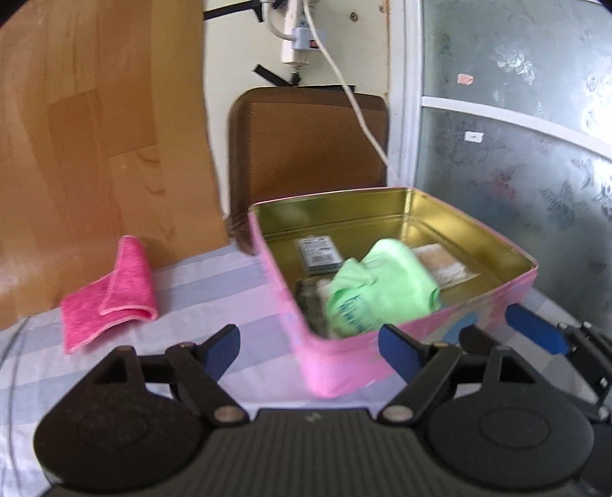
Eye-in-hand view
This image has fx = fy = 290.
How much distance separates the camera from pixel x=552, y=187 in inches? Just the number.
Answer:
13.4
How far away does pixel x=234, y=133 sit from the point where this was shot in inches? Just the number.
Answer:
17.0
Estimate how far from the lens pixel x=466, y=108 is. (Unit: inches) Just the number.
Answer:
17.1
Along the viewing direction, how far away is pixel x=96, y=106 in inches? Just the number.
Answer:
11.5
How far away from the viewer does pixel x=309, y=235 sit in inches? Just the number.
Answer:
19.0
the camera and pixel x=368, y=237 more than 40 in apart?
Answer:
No
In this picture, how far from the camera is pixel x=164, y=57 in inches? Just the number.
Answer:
12.3
